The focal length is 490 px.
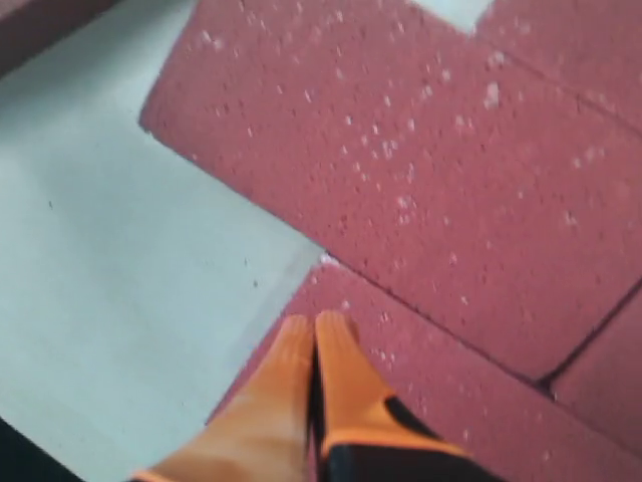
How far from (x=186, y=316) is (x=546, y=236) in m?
0.212

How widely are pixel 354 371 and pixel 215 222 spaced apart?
0.222 metres

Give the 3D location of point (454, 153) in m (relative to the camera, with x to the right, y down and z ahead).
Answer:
(0.059, -0.029, 0.217)

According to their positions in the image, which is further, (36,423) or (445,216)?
(36,423)

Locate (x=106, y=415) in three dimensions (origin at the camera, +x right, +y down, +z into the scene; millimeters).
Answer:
(-142, 130, 332)

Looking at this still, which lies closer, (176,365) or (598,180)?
(598,180)

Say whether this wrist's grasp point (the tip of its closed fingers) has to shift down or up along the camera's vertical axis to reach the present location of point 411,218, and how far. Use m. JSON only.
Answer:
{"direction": "up", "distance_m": 0.033}

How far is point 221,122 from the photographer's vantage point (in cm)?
23.5

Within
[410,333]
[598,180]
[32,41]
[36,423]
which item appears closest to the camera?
[598,180]

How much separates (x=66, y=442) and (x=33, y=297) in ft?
0.337

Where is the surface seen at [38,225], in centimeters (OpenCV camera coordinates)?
(-18.1, 0.3, 32.2)

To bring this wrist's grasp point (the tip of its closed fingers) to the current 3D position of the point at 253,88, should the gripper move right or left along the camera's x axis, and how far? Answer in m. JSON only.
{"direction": "left", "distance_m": 0.030}

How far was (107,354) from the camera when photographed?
1.068 ft

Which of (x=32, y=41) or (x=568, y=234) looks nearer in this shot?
(x=568, y=234)

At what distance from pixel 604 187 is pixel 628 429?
109 mm

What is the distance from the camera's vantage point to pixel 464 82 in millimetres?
212

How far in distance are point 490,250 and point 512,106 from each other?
0.205 feet

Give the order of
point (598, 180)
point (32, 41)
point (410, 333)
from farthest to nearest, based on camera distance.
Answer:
1. point (32, 41)
2. point (410, 333)
3. point (598, 180)

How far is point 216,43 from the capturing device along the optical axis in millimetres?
230

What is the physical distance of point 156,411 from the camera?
0.324 meters

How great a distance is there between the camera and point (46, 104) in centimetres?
30.8

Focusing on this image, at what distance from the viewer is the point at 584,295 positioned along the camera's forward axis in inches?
8.52

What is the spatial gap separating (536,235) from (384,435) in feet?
0.560

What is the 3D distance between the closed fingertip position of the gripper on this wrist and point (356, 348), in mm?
23

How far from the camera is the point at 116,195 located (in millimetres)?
308

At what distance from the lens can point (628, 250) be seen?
0.210 metres

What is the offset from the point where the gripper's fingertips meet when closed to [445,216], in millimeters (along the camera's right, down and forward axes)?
(57, -34, 102)
